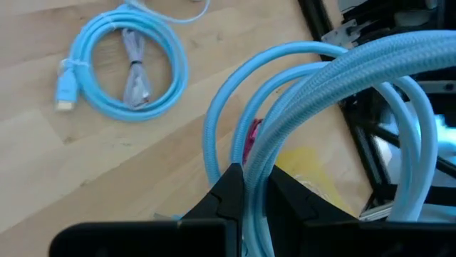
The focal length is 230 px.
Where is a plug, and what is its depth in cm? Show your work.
Position in the image: (67, 86)
Opposite edges: (66, 69), (66, 111)
Apparent span = 111 - 69 = 42 px
Actual span ≈ 4.5 cm
Distance = focal length × actual span / apparent span = 230 × 4.5 / 42 = 24.6 cm
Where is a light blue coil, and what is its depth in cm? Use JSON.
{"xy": [412, 53], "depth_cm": 6.5}
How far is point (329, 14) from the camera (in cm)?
59.5
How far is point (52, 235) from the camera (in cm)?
23.5
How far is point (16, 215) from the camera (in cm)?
22.2
